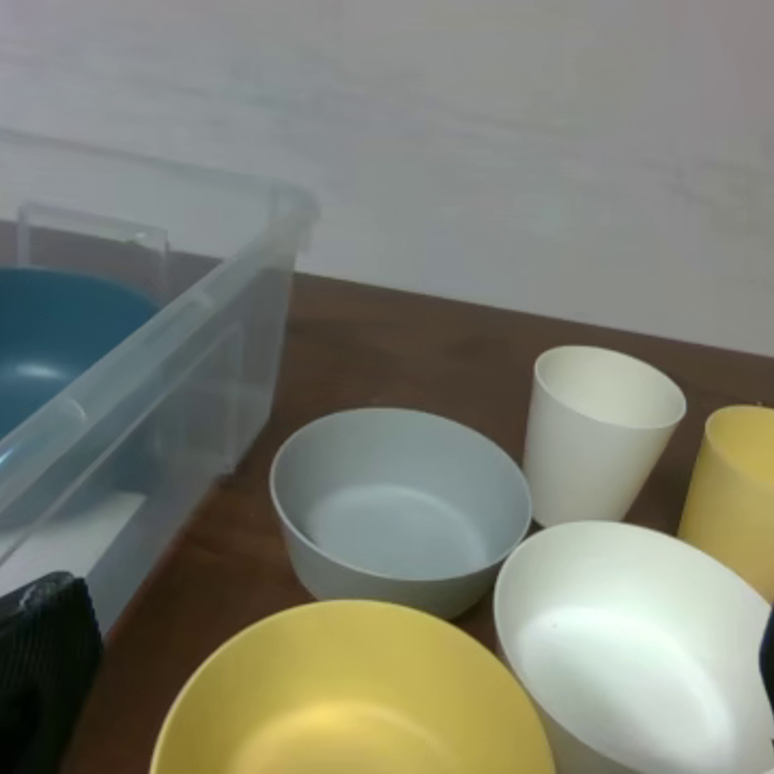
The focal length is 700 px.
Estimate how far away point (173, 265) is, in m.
0.404
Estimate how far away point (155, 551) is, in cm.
30.6
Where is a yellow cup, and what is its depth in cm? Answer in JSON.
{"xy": [742, 514], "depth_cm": 30.6}
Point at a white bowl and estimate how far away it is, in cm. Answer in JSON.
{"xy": [633, 620], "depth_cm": 31.9}
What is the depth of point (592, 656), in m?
0.308
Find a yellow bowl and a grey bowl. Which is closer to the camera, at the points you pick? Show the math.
Yellow bowl: at (351, 689), depth: about 26.2 cm
Grey bowl: at (398, 491), depth: about 38.0 cm
Comparison: 26.2 < 38.0
Closer to the camera: yellow bowl
